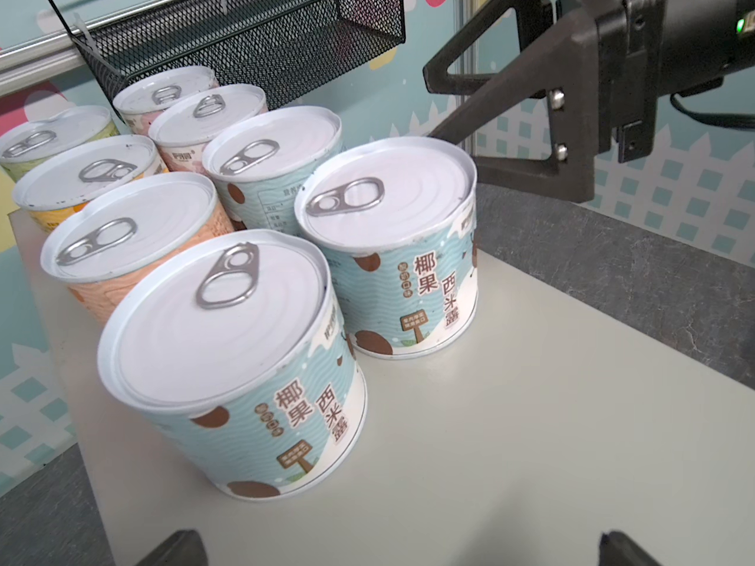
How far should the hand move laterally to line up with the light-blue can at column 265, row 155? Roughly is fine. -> Left: 0.06 m
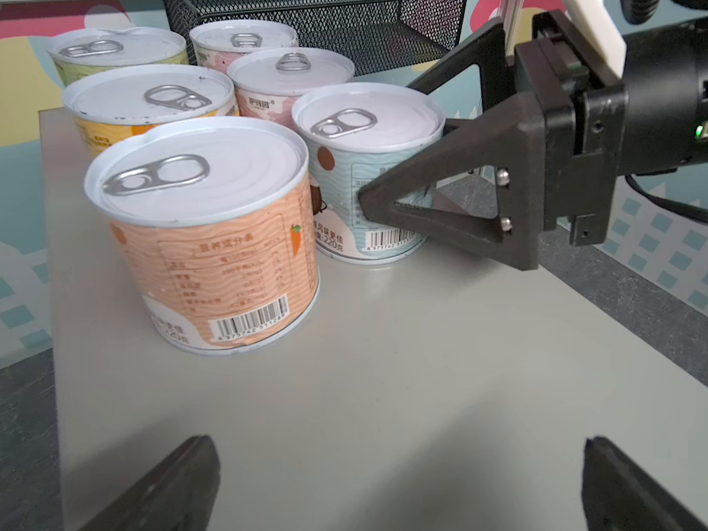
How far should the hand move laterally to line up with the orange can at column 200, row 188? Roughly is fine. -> Left: 0.07 m
